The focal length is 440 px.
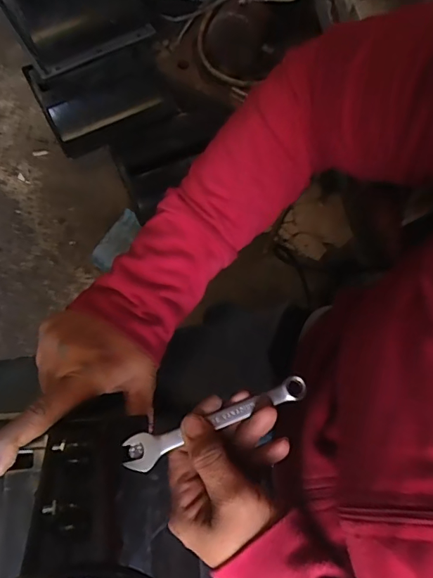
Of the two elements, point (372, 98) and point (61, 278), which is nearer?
point (372, 98)

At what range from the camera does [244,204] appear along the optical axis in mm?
337

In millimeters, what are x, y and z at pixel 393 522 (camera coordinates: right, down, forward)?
(78, 104, 195)

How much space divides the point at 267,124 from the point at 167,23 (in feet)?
2.831

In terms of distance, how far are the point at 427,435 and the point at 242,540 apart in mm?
121

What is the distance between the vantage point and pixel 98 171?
0.911 meters

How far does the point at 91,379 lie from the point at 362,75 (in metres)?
0.255

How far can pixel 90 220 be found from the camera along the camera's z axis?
90.2cm

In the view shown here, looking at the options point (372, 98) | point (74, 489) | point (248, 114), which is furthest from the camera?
point (248, 114)

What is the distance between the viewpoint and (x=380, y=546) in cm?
19.8

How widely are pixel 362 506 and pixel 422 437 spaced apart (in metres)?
0.044

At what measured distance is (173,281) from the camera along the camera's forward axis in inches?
13.13

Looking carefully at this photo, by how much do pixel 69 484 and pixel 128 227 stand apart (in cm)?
70.5

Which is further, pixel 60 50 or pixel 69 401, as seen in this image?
pixel 60 50

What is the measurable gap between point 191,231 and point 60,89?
0.671m

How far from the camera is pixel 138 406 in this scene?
1.039ft

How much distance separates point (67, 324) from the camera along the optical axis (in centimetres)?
31.1

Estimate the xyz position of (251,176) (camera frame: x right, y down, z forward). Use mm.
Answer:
(27, -84, 330)

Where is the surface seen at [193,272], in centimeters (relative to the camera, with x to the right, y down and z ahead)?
(-1.8, -1.3, 33.8)

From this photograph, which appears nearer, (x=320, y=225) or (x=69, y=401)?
(x=69, y=401)

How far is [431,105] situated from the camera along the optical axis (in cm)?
22.7

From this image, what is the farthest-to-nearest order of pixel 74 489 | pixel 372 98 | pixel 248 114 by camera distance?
pixel 248 114 → pixel 372 98 → pixel 74 489

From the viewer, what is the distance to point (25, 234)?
35.25 inches
